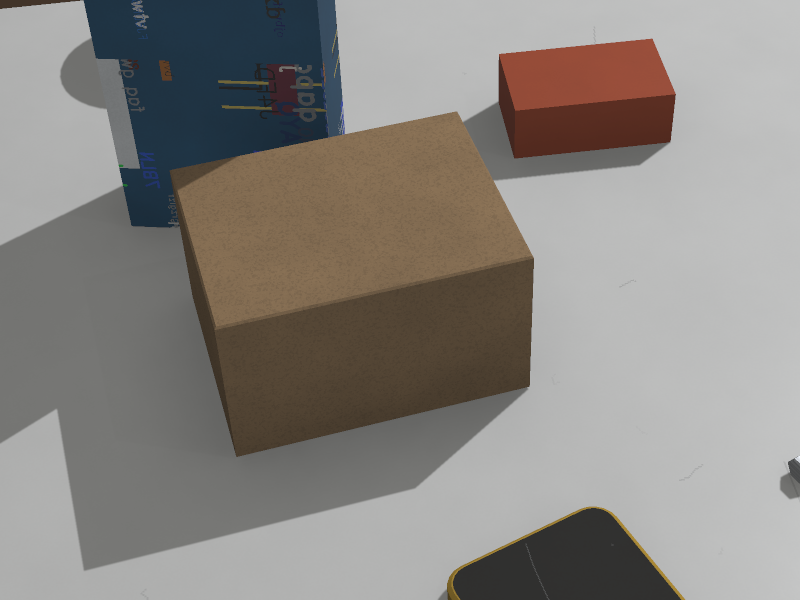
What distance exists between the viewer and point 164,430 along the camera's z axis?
0.58 meters

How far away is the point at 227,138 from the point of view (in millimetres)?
630

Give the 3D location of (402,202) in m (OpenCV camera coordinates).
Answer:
(0.001, -0.037, 0.569)

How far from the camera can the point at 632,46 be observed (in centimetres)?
70.8

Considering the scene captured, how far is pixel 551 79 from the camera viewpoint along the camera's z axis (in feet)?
2.27

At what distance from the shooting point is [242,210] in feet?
1.87

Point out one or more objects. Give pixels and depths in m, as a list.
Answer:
- box (355, 280): 0.540 m

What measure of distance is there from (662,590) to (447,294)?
12.7 cm

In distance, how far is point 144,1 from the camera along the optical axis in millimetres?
586

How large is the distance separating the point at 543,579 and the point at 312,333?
0.12 meters

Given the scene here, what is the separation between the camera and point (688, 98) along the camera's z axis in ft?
2.37

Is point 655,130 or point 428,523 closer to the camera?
point 428,523

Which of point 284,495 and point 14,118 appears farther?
point 14,118

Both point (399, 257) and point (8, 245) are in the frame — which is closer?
point (399, 257)

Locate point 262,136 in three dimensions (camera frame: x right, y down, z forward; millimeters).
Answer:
(-57, -67, 627)

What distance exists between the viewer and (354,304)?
0.54m

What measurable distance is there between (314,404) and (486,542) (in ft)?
0.27

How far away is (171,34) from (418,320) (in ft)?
0.51
